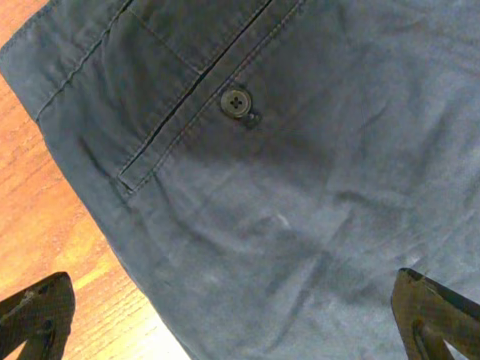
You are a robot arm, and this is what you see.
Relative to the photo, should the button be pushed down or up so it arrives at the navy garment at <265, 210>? Down
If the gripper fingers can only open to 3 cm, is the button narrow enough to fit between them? Yes
